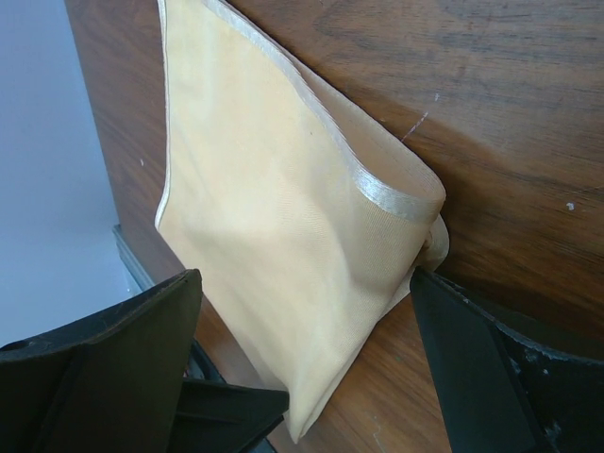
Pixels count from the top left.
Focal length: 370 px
[request] Give the depth of the spot at pixel (75, 432) relative to the camera. Answer in a sentence.
[reply] It's about 0.071m away.
[request] Am I right that the spot at pixel (122, 127) is closer to the camera than the spot at pixel (274, 376), or not?
[reply] No.
[request] Distance between the spot at pixel (344, 269) and the spot at pixel (130, 125) please
Answer in a sentence.
[reply] It's about 0.357m.
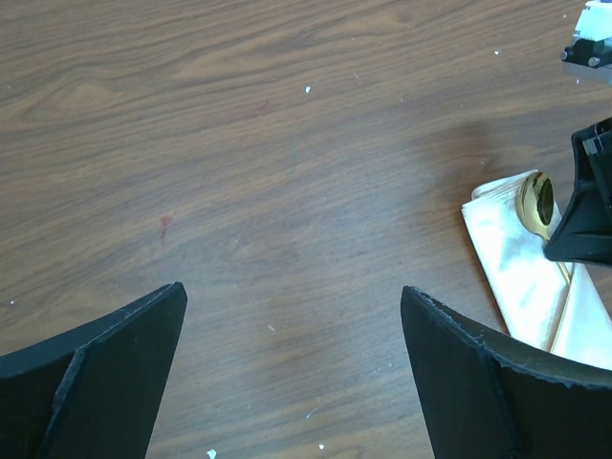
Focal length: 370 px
[request] Give the depth of the spot at pixel (382, 220) relative to the camera. Answer in a sentence.
[reply] It's about 0.330m away.
[request] Distance between the spot at pixel (430, 354) and the spot at pixel (162, 104) please
Answer in a sentence.
[reply] It's about 0.317m.
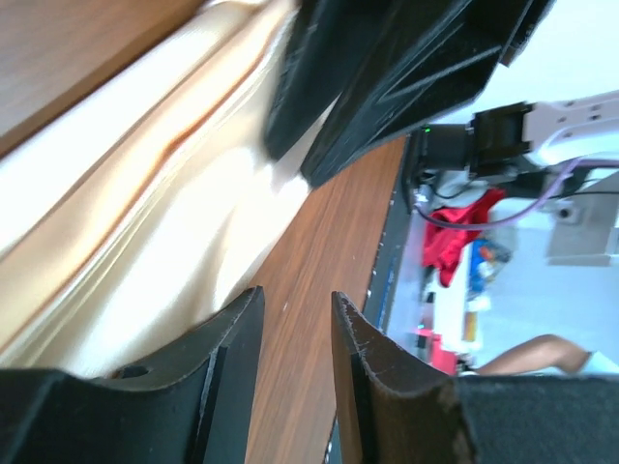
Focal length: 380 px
[request] Give the depth of the spot at pixel (572, 288) relative to the camera. Answer in a sentence.
[reply] It's about 2.686m away.
[request] Distance between the spot at pixel (351, 224) and the spot at pixel (76, 361) please
Answer in a sentence.
[reply] It's about 0.219m.
